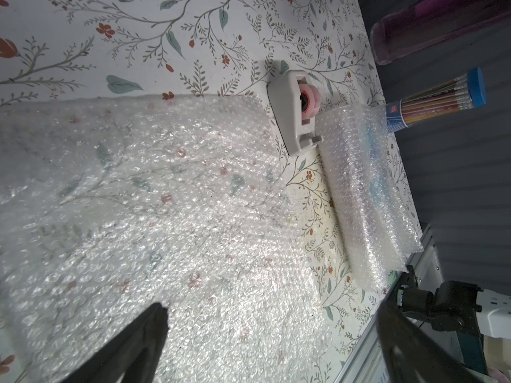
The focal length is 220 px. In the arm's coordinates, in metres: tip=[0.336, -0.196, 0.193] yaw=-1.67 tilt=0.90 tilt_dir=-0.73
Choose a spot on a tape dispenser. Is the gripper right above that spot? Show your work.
Tape dispenser: pixel (286, 108)
Going straight down, the gripper lands at: (173, 270)
Error right in the picture ≈ 0.137 m
Error up in the picture ≈ 0.216 m
Picture right, in the arm's axes = (cos(yaw), sin(yaw)) = (cos(-1.67), sin(-1.67)) = (-0.099, -0.995)
Picture up, in the arm's axes = (-sin(yaw), cos(yaw)) = (0.995, -0.099)
Move = error right × picture right + error up × picture up = 0.137 × (-0.099, -0.995) + 0.216 × (0.995, -0.099) = (0.201, -0.158) m
New position = tip + move = (0.336, -0.196) + (0.201, -0.158) = (0.537, -0.354) m
Distance to move = √(0.201² + (-0.158)²) = 0.256 m
Lined up (within 0.02 m)? 0.256 ≥ 0.02, so no
